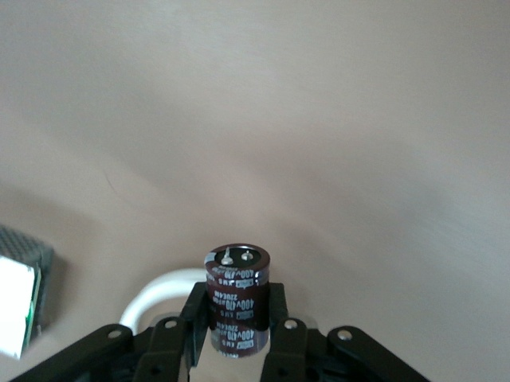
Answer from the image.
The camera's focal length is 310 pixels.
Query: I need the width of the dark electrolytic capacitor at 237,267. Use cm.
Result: approximately 2.7 cm
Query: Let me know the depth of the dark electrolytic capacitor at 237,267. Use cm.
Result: approximately 13.9 cm
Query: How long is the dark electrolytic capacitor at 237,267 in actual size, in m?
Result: approximately 0.052 m
